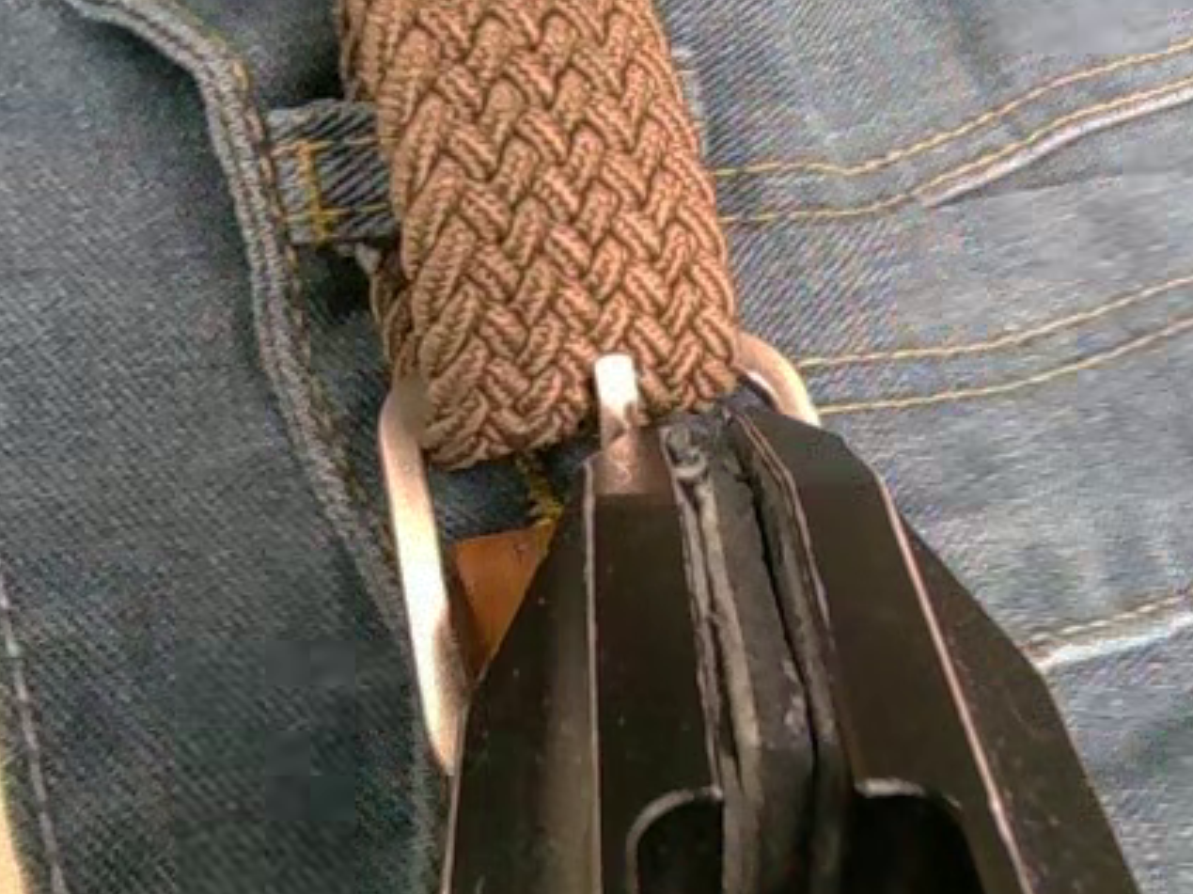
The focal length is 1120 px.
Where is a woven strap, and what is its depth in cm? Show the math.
Location: (514, 108)
Edges: (365, 104), (670, 51)
Size in pixels = sqrt((670 - 365)^2 + (104 - 51)^2) = 310 px
Real size ≈ 2.8 cm
Depth = focal length * real size / size in pixels = 1120 * 2.8 / 310 = 10.1 cm
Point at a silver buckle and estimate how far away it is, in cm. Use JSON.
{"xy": [418, 540], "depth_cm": 9.9}
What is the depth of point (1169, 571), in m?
0.143
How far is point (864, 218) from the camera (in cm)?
15.1
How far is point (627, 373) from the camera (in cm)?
9.3
